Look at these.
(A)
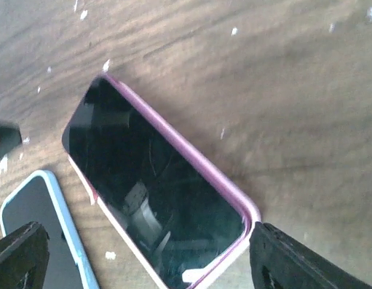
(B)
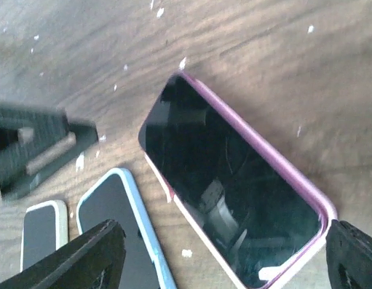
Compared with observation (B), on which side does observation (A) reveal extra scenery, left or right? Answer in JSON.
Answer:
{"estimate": "right"}
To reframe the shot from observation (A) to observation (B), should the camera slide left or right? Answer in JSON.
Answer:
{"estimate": "left"}
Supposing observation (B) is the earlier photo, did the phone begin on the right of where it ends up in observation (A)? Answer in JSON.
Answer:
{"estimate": "yes"}
